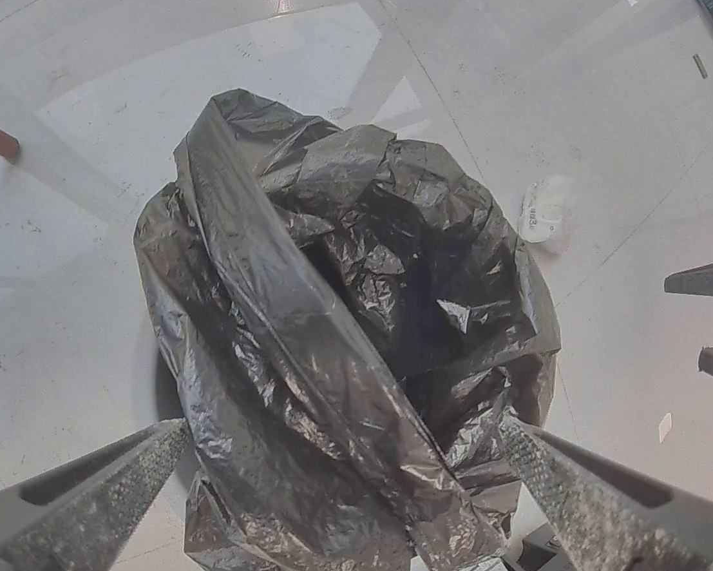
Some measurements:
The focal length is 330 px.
### Not the pixel distance, the real one: how far is the point at (594, 54) from the point at (494, 163) in millimetres?
Just about 467 mm.

### How far away does the point at (206, 29) sit from the point where this was shot in millimetres?
I'd estimate 358 mm.

### What's the distance from my viewpoint to the point at (594, 54) in millimetres?
554 mm from the camera.

### i need the depth for the point at (525, 46)
[millimetres]
Approximately 496 mm.

### Verify: the point at (69, 173) has smaller depth from the camera than the point at (494, 163).
Yes.

### So is the point at (102, 142) further from the camera than 200 mm, would you say?
Yes.

### Roughly how far is the point at (102, 142) from the point at (69, 173) in the actual scene in millimetres?
They're about 55 mm apart.

